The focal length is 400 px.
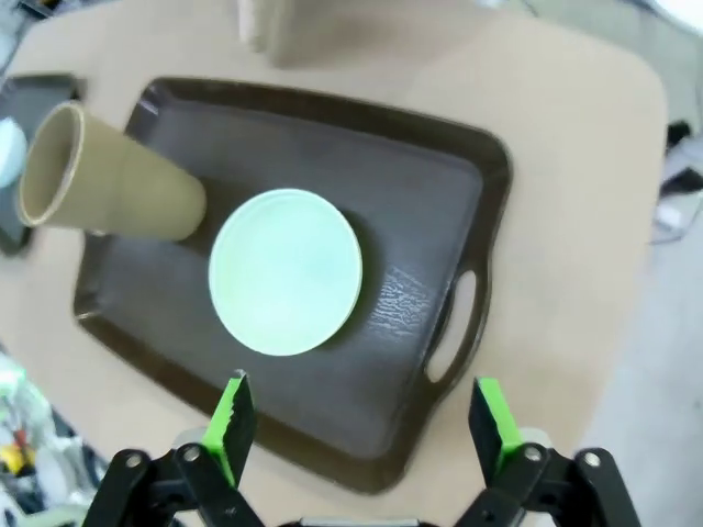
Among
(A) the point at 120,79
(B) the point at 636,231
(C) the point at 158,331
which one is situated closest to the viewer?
(B) the point at 636,231

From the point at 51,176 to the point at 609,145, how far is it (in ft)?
1.49

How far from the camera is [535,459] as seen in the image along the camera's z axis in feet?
0.29

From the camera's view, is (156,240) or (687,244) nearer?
(156,240)

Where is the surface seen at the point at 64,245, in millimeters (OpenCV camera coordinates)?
(-374, -34, 422)

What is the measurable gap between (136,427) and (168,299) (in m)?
0.15

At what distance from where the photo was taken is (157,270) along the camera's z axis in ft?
1.20

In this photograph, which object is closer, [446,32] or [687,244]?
[446,32]

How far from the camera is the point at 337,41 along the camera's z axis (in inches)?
13.37

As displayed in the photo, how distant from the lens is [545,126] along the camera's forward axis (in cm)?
28.4

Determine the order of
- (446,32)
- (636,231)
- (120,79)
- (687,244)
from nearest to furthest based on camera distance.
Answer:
1. (636,231)
2. (446,32)
3. (120,79)
4. (687,244)

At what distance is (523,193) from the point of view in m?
0.28

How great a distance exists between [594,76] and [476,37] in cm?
11.3

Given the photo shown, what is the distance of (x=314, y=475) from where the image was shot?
0.929 ft

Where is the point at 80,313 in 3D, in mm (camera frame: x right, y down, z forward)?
(-305, 47, 373)

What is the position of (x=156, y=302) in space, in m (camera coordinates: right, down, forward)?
(-0.196, 0.031, 0.365)

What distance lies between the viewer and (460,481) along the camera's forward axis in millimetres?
280

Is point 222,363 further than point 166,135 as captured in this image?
No

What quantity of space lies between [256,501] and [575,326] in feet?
1.04

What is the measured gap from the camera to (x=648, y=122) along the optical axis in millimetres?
259

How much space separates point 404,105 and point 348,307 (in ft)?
0.59

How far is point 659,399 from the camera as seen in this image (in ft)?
3.16

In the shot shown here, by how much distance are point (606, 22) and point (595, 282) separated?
57.46 inches
